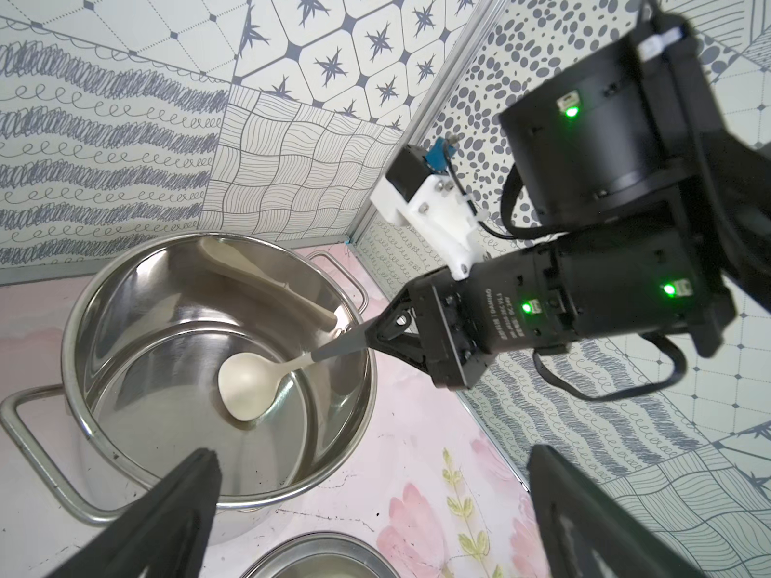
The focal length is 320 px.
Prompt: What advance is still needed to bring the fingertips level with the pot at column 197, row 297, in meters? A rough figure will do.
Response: 0.30 m along the approach axis.

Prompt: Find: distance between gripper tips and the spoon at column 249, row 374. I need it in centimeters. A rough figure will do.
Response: I estimate 39 cm.

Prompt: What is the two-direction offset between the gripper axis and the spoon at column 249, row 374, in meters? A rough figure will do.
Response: Shift 0.17 m left and 0.22 m down.

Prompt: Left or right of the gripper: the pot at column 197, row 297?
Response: Left, no doubt.

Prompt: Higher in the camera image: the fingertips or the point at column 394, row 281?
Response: In the camera image, the point at column 394, row 281 appears higher than the fingertips.

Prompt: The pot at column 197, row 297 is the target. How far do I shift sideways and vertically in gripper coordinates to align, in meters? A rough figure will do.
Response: It's 0.22 m left and 0.12 m down in the gripper's frame.

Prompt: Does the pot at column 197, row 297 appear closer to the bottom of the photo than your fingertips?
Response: No.

